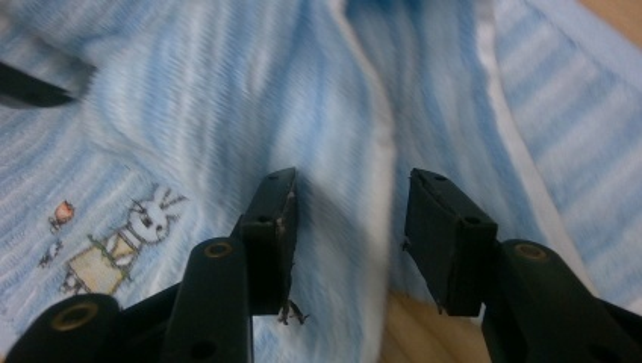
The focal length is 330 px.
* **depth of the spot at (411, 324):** 11.5cm.
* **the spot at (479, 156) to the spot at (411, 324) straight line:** 6.2cm.
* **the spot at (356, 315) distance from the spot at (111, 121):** 10.8cm.
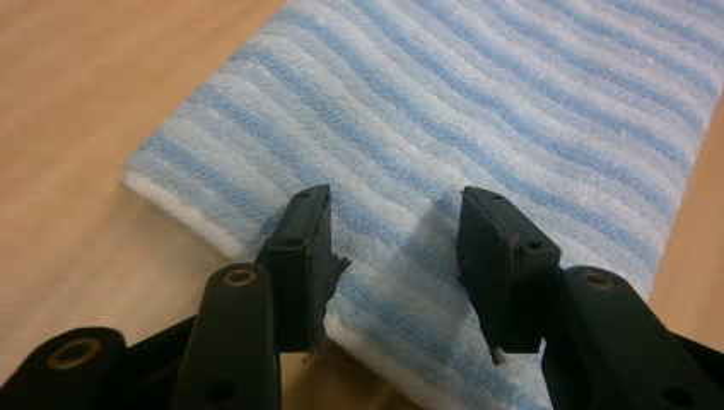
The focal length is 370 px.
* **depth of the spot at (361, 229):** 10.3cm.
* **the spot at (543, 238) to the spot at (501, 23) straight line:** 11.8cm.
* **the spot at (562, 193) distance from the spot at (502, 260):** 6.0cm.
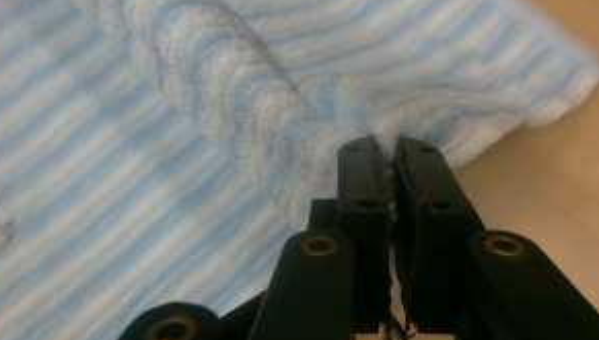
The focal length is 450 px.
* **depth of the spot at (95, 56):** 21.1cm.
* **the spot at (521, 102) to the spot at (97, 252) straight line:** 19.0cm.
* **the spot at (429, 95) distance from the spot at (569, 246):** 8.5cm.
